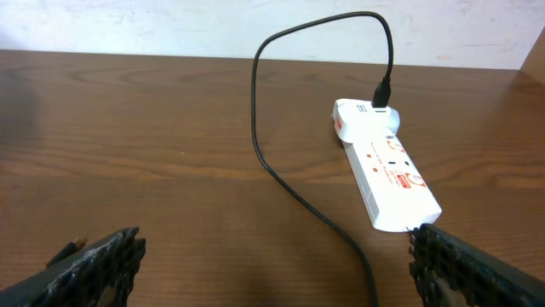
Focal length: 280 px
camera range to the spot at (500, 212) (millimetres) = 277
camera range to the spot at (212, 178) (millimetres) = 296
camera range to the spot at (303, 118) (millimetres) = 391
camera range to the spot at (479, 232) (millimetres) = 258
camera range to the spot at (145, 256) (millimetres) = 225
